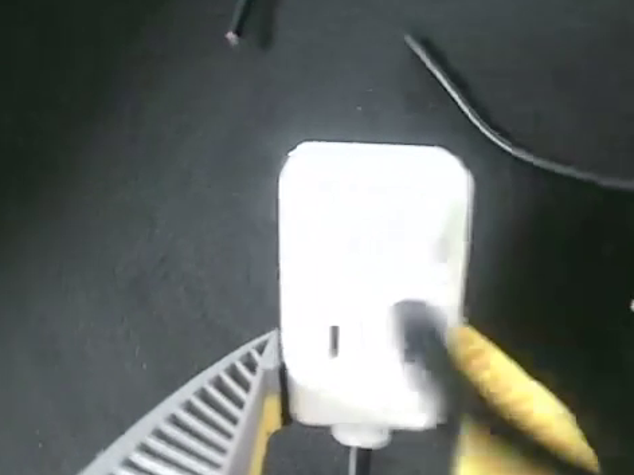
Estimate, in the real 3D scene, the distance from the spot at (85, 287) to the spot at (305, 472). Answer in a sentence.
The direct distance between the spot at (85, 287) and the spot at (305, 472) works out to 0.085 m.
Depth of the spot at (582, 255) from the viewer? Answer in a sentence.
The distance between the camera and the spot at (582, 255) comes out to 0.135 m.
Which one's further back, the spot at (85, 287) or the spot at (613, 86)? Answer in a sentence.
Of the spot at (85, 287) and the spot at (613, 86), the camera is farther from the spot at (85, 287).
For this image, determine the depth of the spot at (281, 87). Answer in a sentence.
The camera is separated from the spot at (281, 87) by 0.168 m.
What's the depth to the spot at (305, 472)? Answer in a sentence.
As far as I can tell, the spot at (305, 472) is 0.150 m from the camera.
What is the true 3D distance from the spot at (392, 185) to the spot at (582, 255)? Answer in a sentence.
Going straight from the spot at (392, 185) to the spot at (582, 255) covers 0.055 m.
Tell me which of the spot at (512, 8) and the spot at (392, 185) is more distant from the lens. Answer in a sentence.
Of the spot at (512, 8) and the spot at (392, 185), the more distant from the viewpoint is the spot at (512, 8).
